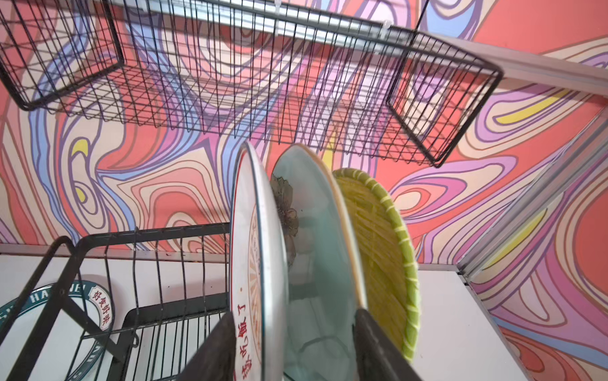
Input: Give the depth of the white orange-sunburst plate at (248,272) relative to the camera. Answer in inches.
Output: 7.3 inches
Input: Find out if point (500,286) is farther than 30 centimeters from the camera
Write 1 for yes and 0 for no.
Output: 1
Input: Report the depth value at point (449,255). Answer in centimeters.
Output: 64.3 centimeters
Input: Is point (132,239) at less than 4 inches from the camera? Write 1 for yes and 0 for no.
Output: 0
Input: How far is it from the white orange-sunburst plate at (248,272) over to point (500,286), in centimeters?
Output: 68.6 centimeters
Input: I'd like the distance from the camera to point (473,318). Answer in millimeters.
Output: 530 millimeters
